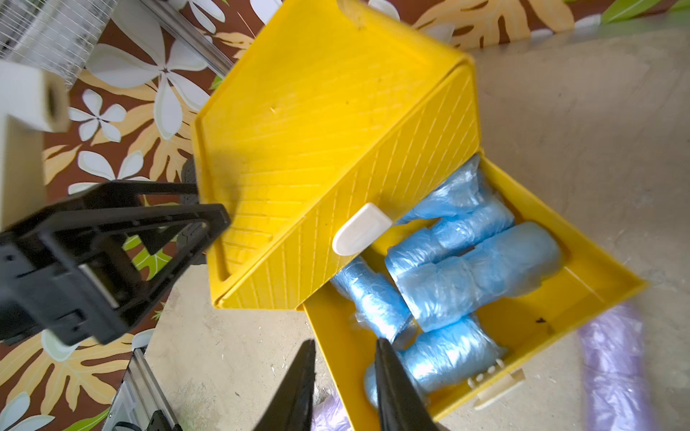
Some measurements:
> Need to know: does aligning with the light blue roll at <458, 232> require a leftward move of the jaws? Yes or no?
no
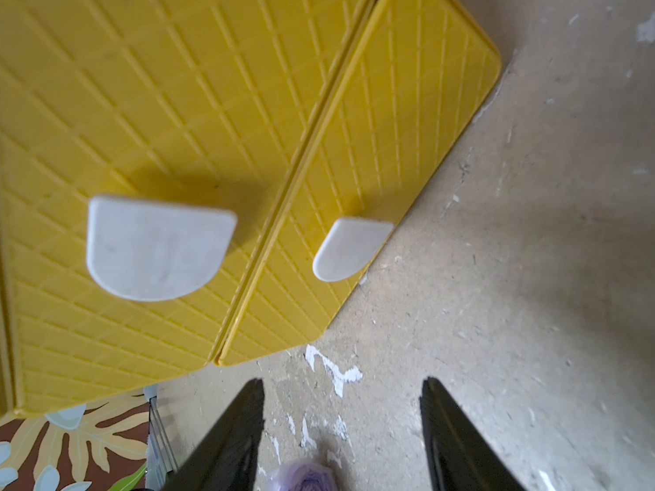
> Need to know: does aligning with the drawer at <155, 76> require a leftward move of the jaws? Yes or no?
yes
